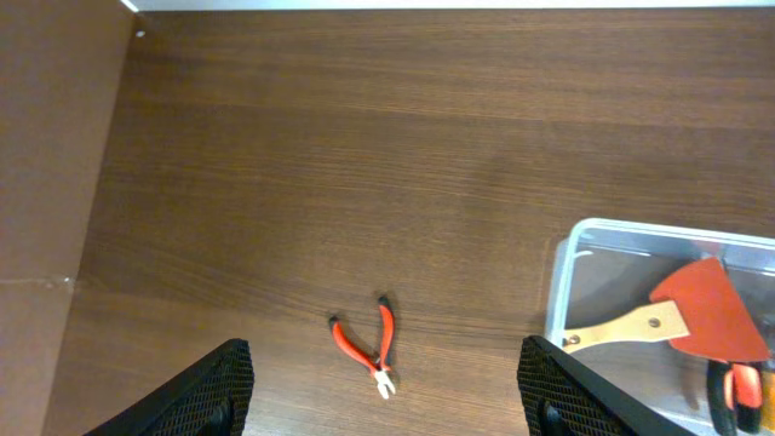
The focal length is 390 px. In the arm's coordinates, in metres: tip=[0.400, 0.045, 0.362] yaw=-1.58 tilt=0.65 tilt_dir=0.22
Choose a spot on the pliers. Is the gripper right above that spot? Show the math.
Pliers: pixel (378, 367)
Where the gripper would land: (441, 302)
Gap right in the image ≈ -0.074 m
Gap up in the image ≈ -0.075 m
Image right, in the arm's axes = (cos(yaw), sin(yaw)) = (cos(-1.58), sin(-1.58)) = (-0.009, -1.000)
Image up, in the arm's axes = (-sin(yaw), cos(yaw)) = (1.000, -0.009)
Move = gap right · image right + gap up · image up = -0.074 · (-0.009, -1.000) + (-0.075) · (1.000, -0.009) = (-0.074, 0.075) m
Target = tip + move = (0.400, 0.045) + (-0.074, 0.075) = (0.326, 0.120) m
Distance to move = √((-0.074)² + 0.075²) = 0.105 m
Lined up (within 0.02 m)? 0.105 ≥ 0.02, so no
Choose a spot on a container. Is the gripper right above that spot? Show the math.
Container: pixel (618, 256)
Where the gripper would land: (441, 302)
Gap right in the image ≈ 0.195 m
Gap up in the image ≈ 0.054 m
Image right, in the arm's axes = (cos(yaw), sin(yaw)) = (cos(-1.58), sin(-1.58)) = (-0.009, -1.000)
Image up, in the arm's axes = (-sin(yaw), cos(yaw)) = (1.000, -0.009)
Move = gap right · image right + gap up · image up = 0.195 · (-0.009, -1.000) + 0.054 · (1.000, -0.009) = (0.052, -0.195) m
Target = tip + move = (0.400, 0.045) + (0.052, -0.195) = (0.452, -0.150) m
Distance to move = √(0.052² + (-0.195)²) = 0.202 m
Lined up (within 0.02 m)? 0.202 ≥ 0.02, so no
